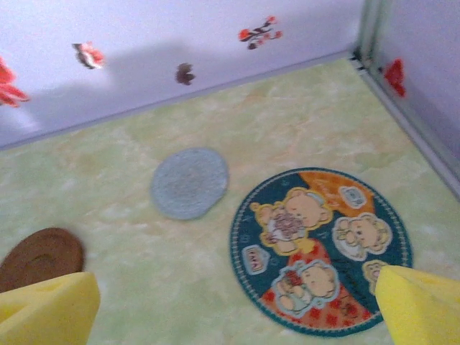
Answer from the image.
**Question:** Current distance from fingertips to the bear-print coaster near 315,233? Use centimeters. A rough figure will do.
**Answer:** Roughly 22 cm.

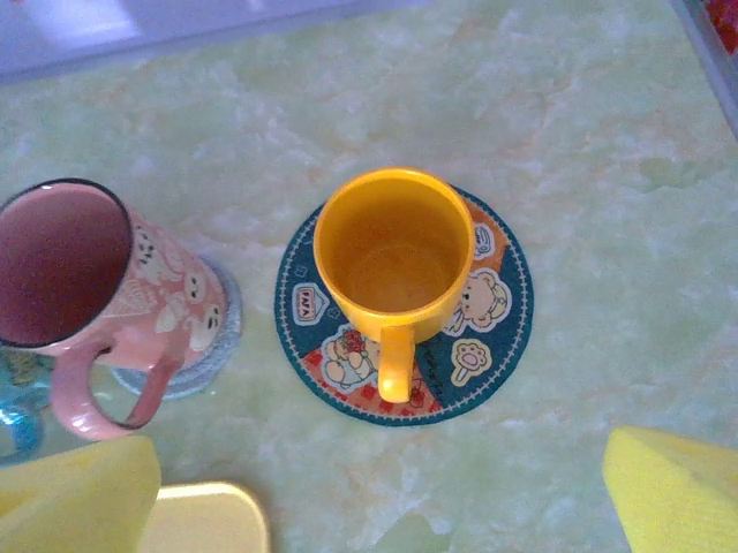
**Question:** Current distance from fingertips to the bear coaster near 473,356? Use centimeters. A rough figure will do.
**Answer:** Roughly 22 cm.

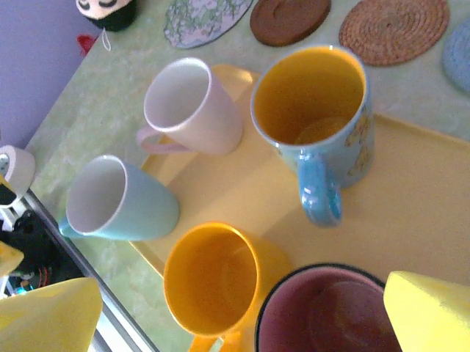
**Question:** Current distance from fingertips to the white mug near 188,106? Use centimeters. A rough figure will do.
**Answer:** Roughly 28 cm.

